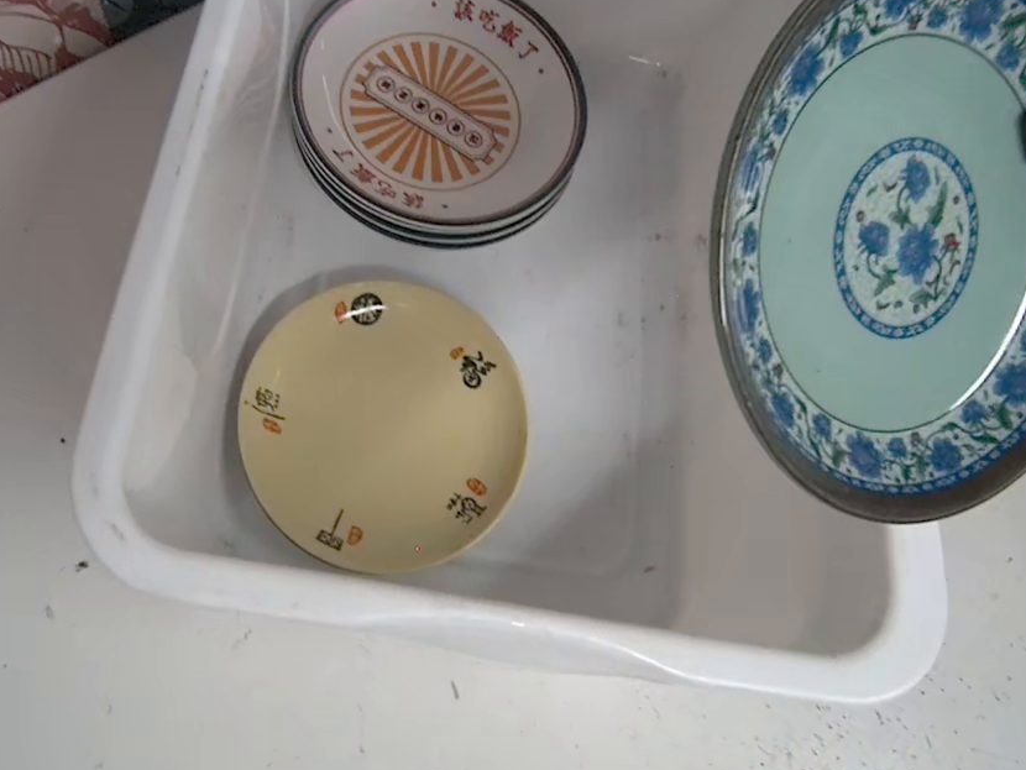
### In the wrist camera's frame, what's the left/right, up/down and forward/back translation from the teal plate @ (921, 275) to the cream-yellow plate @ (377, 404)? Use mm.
176 to the left / 48 down / 200 forward

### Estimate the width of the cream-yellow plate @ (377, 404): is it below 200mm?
Yes.

